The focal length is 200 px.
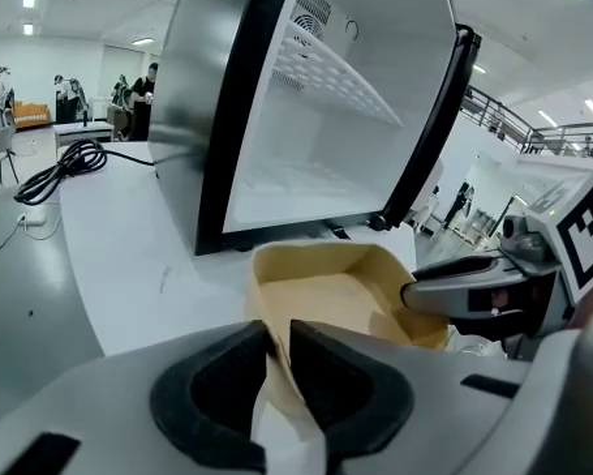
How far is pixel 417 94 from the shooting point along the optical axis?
311 millimetres

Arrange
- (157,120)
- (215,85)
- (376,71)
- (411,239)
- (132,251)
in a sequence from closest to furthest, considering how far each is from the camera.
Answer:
(215,85) → (132,251) → (157,120) → (376,71) → (411,239)

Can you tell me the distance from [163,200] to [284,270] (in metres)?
0.200

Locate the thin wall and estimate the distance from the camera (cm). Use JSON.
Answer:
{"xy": [331, 298], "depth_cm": 17.2}

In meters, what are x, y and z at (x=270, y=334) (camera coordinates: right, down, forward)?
(-0.013, 0.053, 0.101)

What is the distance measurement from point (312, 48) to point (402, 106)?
299 mm

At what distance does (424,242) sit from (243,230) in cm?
401.8

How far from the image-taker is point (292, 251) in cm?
15.3

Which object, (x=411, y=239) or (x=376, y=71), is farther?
(x=411, y=239)

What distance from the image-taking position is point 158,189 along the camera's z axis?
24.1 cm

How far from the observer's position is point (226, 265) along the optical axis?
0.633 ft

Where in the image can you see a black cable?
(71, 167)

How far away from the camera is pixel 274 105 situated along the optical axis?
319mm

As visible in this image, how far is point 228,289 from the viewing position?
0.568 ft

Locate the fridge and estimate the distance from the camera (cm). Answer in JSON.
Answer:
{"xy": [338, 110], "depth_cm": 40.6}

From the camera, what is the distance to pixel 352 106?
1.148 ft

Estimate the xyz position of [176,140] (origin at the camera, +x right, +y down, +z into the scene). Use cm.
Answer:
(-11.9, -9.7, 16.1)

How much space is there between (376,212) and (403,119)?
0.205 m

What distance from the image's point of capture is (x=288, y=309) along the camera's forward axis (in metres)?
0.150

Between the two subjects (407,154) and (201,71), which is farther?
(407,154)
